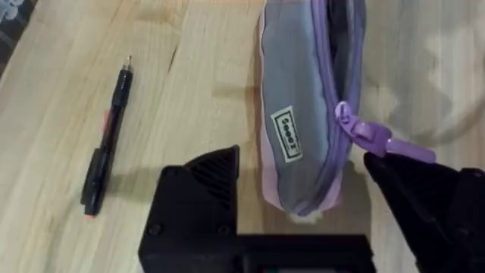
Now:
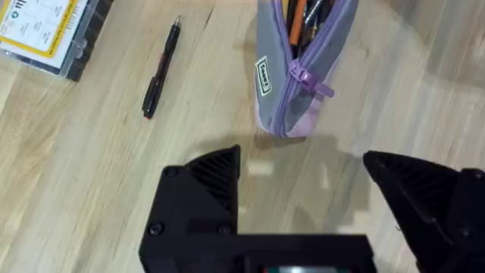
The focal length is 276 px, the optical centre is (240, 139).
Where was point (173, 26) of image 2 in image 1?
[123, 71]
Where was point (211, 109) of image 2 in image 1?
hidden
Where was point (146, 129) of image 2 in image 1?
[91, 233]
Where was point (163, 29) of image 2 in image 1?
[105, 78]
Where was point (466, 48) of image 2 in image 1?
[473, 76]
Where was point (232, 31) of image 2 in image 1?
[208, 73]
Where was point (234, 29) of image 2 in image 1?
[211, 71]
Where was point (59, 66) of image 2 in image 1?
out of view
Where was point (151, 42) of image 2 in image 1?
[89, 96]
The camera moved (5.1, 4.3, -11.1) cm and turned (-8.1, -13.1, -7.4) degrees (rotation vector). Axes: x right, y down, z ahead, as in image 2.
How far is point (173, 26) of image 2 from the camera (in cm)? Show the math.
Match in image 1: (123, 71)
Lens distortion: small
Corrected for the turn = (123, 71) rotated by (8.1, 13.1, 7.4) degrees = (200, 23)
Parallax in x = 200 − 173 = 27 px
Pixels from centre = 200 − 240 = -40 px
Depth = (focal length × move right − pixels from centre × move ahead) ÷ parallax = (276 × 5.1 − (-40) × (-11.1)) ÷ 27 = (1407.6 − 444) ÷ 27 = 963.6 ÷ 27 = 35.7 cm
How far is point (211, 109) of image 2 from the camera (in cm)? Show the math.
Match in image 1: hidden, so can't triangulate
Depth ≈ 36.0 cm
